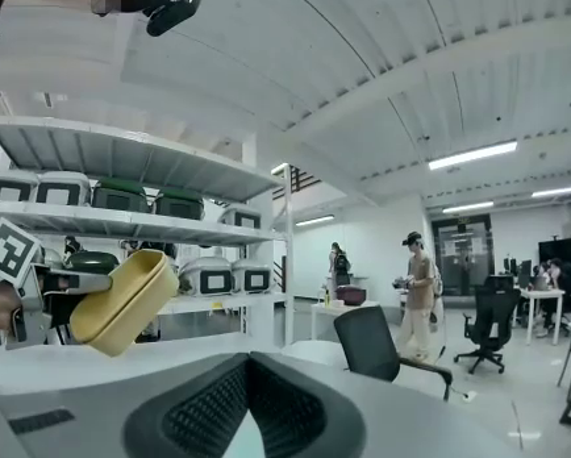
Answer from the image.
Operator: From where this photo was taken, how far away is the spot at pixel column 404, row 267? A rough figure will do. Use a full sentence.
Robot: The camera sees the spot at pixel column 404, row 267 at a depth of 13 feet.
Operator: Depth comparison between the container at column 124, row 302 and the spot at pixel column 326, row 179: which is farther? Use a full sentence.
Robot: When the container at column 124, row 302 and the spot at pixel column 326, row 179 are compared by camera distance, the farther is the spot at pixel column 326, row 179.
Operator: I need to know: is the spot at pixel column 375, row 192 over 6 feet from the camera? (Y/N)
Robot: Y.
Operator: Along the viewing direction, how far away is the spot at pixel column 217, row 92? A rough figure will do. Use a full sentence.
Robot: From the lens, the spot at pixel column 217, row 92 is about 6 feet away.
